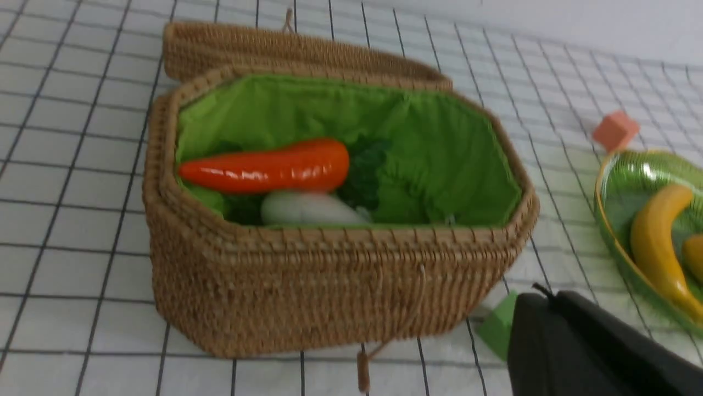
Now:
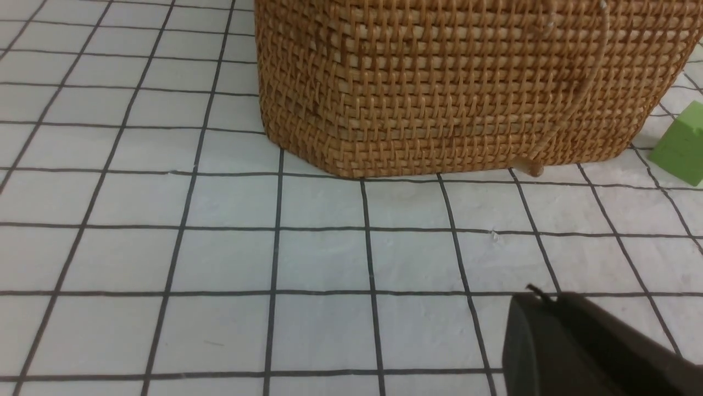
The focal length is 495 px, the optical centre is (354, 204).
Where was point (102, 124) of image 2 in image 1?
[6, 292]
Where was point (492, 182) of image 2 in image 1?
[345, 361]
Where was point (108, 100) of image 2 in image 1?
[14, 263]
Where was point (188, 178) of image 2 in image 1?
[81, 359]
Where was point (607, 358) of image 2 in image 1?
on the gripper
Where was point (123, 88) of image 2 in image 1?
[28, 246]
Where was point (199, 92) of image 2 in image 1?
[100, 252]
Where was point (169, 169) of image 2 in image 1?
[65, 348]
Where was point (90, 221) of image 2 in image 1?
out of view
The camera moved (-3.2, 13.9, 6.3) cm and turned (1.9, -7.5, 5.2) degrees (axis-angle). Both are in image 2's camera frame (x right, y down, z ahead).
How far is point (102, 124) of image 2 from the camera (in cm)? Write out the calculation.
Match in image 1: (6, 292)
Lens distortion: small
With the camera's turn undone = (6, 292) rotated by (-1.9, 7.5, -5.2) degrees = (102, 328)
Disparity in y = 328 - 124 = 204 px
Pixels from centre = 328 - 204 = 124 px
Depth = (focal length * move down - pixels from centre * move ahead) / disparity = (495 * 13.9 - 124 * 6.3) / 204 = (6880.5 - 781.2) / 204 = 6099.3 / 204 = 29.9 cm
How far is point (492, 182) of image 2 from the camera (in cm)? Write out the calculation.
Match in image 1: (345, 361)
Lens distortion: small
With the camera's turn undone = (345, 361) rotated by (-1.9, 7.5, -5.2) degrees = (426, 378)
Disparity in y = 378 - 182 = 196 px
Pixels from centre = 378 - 204 = 174 px
Depth = (focal length * move down - pixels from centre * move ahead) / disparity = (495 * 13.9 - 174 * 6.3) / 196 = (6880.5 - 1096.2) / 196 = 5784.3 / 196 = 29.5 cm
